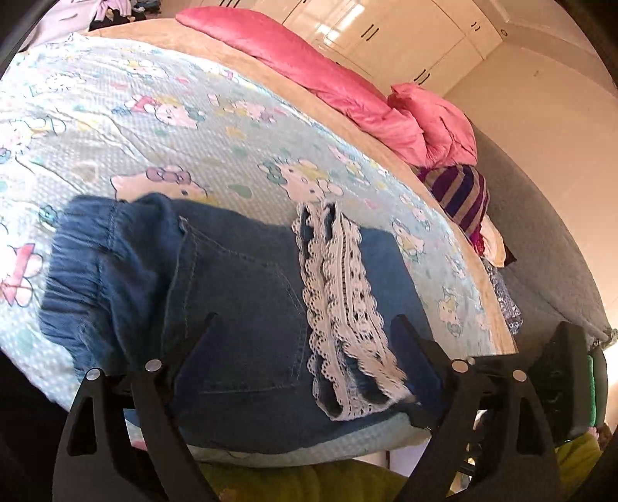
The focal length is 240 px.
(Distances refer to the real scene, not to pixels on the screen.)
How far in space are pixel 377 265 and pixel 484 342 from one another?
428 millimetres

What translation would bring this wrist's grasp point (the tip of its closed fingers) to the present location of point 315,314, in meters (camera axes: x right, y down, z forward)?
(0.007, 0.014, 0.058)

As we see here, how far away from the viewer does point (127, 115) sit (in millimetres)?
191

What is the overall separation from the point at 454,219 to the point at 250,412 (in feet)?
3.504

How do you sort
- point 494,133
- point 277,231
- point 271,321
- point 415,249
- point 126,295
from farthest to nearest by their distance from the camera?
point 494,133, point 415,249, point 277,231, point 271,321, point 126,295

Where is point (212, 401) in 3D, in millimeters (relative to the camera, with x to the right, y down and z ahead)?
(-53, 82, 106)

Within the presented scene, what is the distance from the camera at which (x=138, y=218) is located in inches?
4.13

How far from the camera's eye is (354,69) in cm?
197.3

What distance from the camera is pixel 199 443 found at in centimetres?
8.8

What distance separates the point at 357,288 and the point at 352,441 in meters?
0.146

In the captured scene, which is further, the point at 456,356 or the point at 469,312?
the point at 469,312

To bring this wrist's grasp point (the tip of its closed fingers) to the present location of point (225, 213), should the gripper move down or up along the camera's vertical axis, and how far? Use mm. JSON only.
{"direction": "up", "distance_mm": 68}

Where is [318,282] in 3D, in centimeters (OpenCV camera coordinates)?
(1.0, 2.4, 20.6)

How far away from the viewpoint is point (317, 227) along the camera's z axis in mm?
236

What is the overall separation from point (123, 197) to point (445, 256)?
63.9 centimetres

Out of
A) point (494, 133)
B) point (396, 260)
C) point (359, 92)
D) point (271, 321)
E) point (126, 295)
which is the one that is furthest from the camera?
point (494, 133)

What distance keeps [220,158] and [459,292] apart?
548 mm

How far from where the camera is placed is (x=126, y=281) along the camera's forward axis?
0.087 metres

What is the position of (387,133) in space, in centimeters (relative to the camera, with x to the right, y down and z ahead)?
(31.1, -46.9, 79.9)

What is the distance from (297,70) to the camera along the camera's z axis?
696mm

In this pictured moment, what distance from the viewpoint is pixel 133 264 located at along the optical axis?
0.093 m

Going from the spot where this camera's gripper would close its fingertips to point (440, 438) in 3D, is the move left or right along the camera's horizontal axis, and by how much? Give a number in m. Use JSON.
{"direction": "right", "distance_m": 0.033}

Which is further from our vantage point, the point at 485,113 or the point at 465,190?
the point at 485,113

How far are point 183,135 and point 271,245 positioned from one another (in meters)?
0.182

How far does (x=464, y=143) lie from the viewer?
0.938 m

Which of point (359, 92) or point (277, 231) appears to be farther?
point (359, 92)

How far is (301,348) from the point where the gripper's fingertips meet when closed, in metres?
0.053
